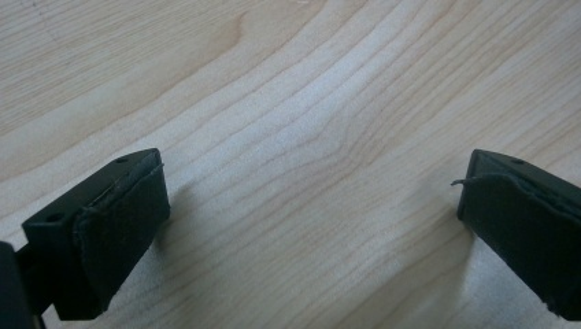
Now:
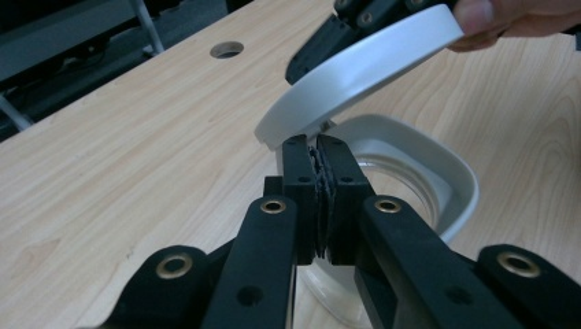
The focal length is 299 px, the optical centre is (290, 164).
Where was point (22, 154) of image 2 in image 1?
out of view
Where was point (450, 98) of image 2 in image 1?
out of view
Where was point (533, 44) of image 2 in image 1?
out of view
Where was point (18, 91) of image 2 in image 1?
out of view
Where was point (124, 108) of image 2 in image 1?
out of view
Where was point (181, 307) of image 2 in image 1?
on the gripper
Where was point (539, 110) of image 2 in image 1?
out of view
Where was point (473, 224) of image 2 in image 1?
out of view
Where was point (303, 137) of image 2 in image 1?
moved
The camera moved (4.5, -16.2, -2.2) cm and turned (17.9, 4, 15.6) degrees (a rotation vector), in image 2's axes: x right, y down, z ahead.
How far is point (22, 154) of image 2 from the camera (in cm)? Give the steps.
Match in image 1: out of view, so can't triangulate
Depth ≈ 32.1 cm
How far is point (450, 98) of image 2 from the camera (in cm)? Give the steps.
Match in image 1: out of view, so can't triangulate
Depth ≈ 32.2 cm
